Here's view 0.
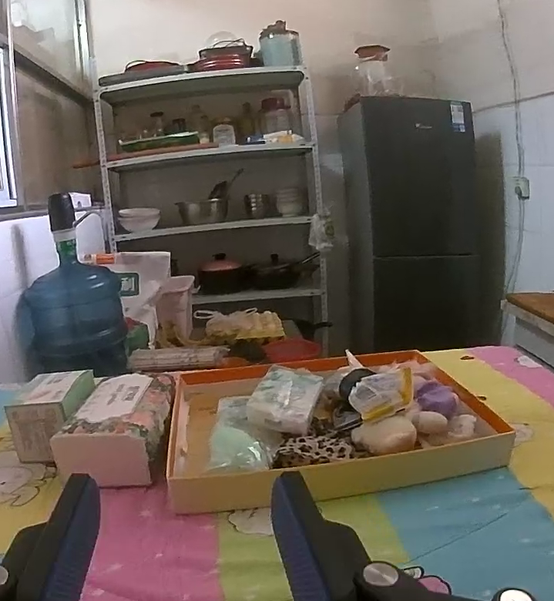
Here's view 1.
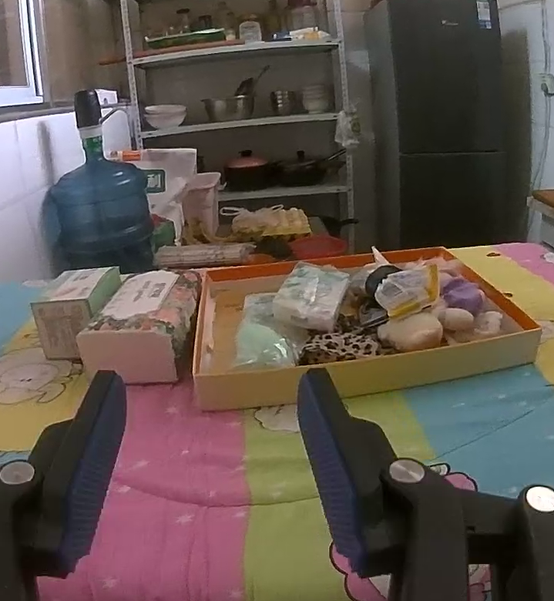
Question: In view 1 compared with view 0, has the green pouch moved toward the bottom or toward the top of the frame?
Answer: toward the top

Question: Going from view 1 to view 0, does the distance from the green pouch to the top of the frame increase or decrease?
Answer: increase

